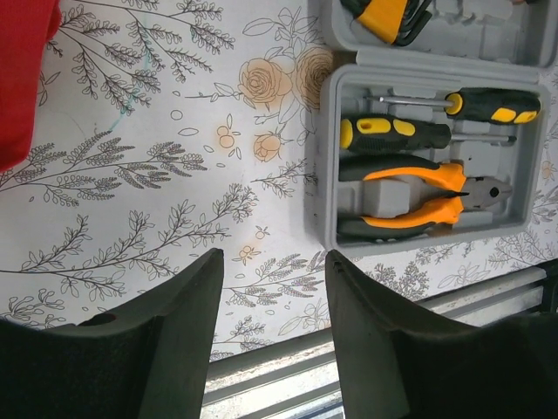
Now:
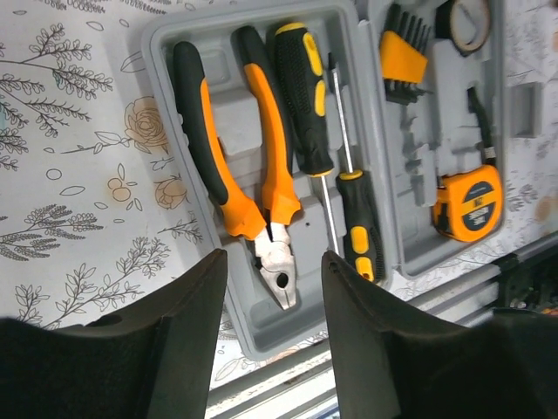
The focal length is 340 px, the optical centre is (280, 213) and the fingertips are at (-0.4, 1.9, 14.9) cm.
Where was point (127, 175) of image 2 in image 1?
[234, 125]
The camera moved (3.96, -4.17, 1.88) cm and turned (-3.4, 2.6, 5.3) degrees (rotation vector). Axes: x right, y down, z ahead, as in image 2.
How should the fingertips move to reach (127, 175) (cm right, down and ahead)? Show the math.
Match in image 1: (234, 125)
Lens distortion: small
Corrected for the turn = (234, 125) rotated by (3.4, -2.6, -5.3) degrees = (208, 108)
Disparity in x = 208 - 127 = 81 px
Pixels from centre = 208 - 280 = -72 px
Depth = (focal length · move right - pixels from centre · move ahead) / disparity = (340 · 3.96 - (-72) · 1.88) / 81 = (1346.4 - (-135.36)) / 81 = 1481.76 / 81 = 18.3 cm
Right of the camera = (x - centre x) · depth / focal length = (127 - 280) · 18.3 / 340 = -8.2 cm
Down from the camera = (y - centre y) · depth / focal length = (175 - 213) · 18.3 / 340 = -2.0 cm
Offset = (right, down, depth) - fingertips = (-8.2, -2.0, 18.3) - (-0.4, 1.9, 14.9) = (-7.8, -3.9, 3.4) cm
Would the fingertips close on that exact spot? no
